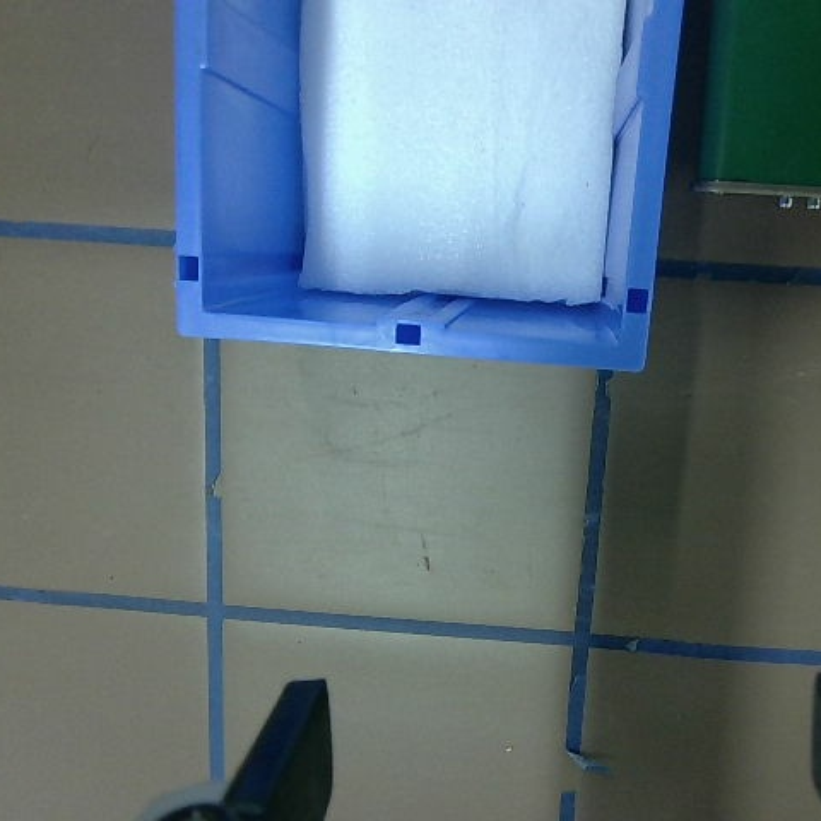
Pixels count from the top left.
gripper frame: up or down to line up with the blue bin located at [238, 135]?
up

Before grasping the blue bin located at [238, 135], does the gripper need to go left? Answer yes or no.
yes

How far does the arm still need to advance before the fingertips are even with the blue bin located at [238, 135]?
about 8.5 in

